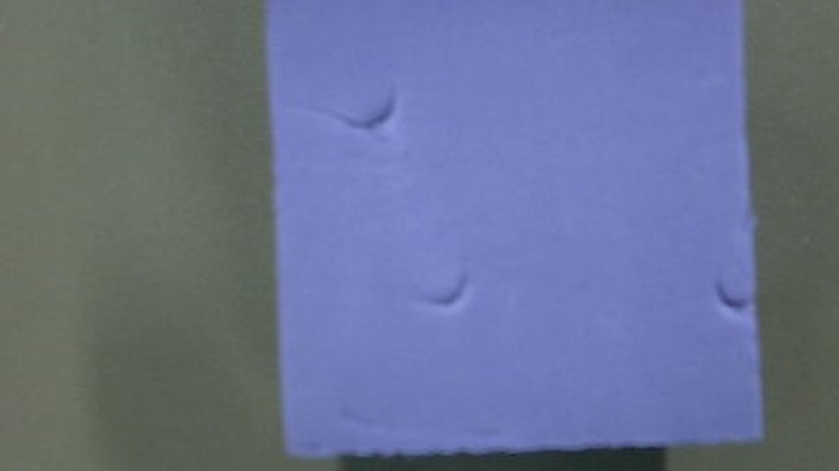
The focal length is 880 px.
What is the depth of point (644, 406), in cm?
11.2
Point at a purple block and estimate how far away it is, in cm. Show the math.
Position in the image: (516, 226)
Edge pixels: (277, 224), (748, 205)
Size in pixels = √((748 - 277)² + (224 - 205)²) = 471 px
Actual size ≈ 6.0 cm
Depth = focal length · actual size / size in pixels = 880 · 6.0 / 471 = 11.2 cm
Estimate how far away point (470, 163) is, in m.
0.112
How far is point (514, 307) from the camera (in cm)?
11.2
